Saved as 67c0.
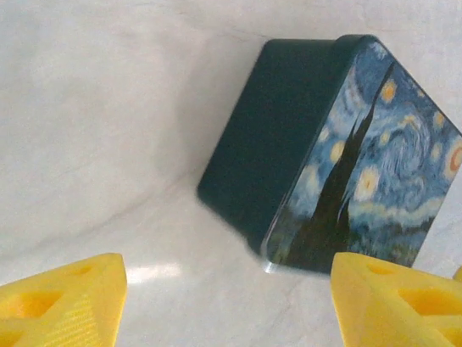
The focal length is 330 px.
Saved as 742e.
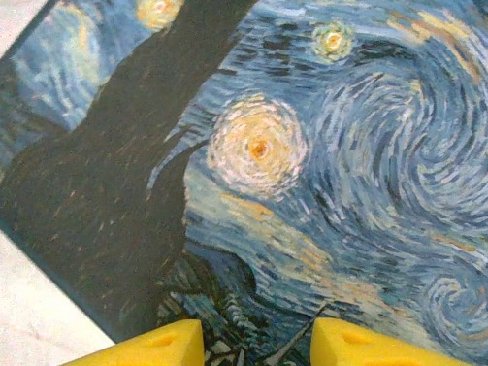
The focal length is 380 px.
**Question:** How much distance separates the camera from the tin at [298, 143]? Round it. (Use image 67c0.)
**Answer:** It's 17 cm away.

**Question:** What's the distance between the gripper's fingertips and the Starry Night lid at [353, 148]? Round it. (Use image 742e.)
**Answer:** Approximately 6 cm.

